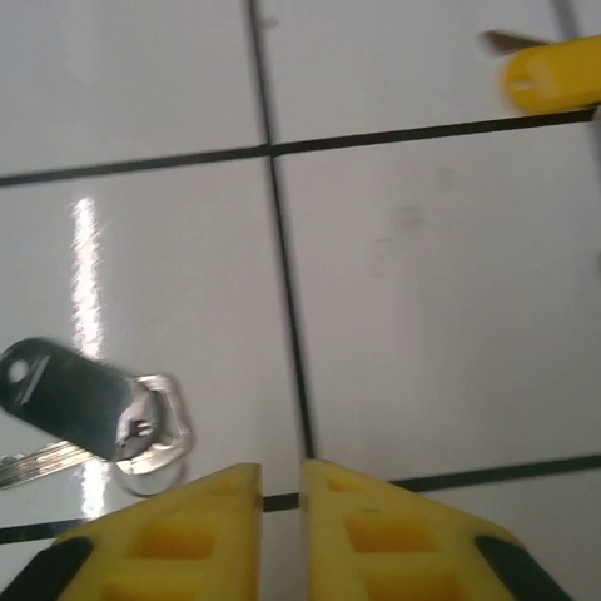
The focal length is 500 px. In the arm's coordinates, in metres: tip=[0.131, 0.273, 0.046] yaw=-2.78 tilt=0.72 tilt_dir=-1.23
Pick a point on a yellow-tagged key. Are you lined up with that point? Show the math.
Yellow-tagged key: at (551, 78)
Where the gripper would land if lowered vertically: (279, 474)
Error right in the picture ≈ 0.084 m
Error up in the picture ≈ 0.112 m
Picture right, in the arm's axes = (cos(yaw), sin(yaw)) = (cos(-2.78), sin(-2.78)) = (-0.935, -0.354)
Picture up, in the arm's axes = (-sin(yaw), cos(yaw)) = (0.354, -0.935)
Move = error right × picture right + error up × picture up = 0.084 × (-0.935, -0.354) + 0.112 × (0.354, -0.935) = (-0.039, -0.134) m
Goal = tip + move = (0.131, 0.273) + (-0.039, -0.134) = (0.092, 0.139) m
Distance to move = √((-0.039)² + (-0.134)²) = 0.140 m
Lined up (within 0.02 m)? 0.140 ≥ 0.02, so no
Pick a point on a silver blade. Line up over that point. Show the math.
Silver blade: at (61, 456)
Where the gripper would land if lowered vertically: (279, 474)
Error right in the picture ≈ -0.057 m
Error up in the picture ≈ 0.004 m
Picture right, in the arm's axes = (cos(yaw), sin(yaw)) = (cos(-2.78), sin(-2.78)) = (-0.935, -0.354)
Picture up, in the arm's axes = (-sin(yaw), cos(yaw)) = (0.354, -0.935)
Move = error right × picture right + error up × picture up = -0.057 × (-0.935, -0.354) + 0.004 × (0.354, -0.935) = (0.055, 0.016) m
Goal = tip + move = (0.131, 0.273) + (0.055, 0.016) = (0.186, 0.289) m
Distance to move = √(0.055² + 0.016²) = 0.057 m
Lined up already (within 0.02 m)? 0.057 ≥ 0.02, so no
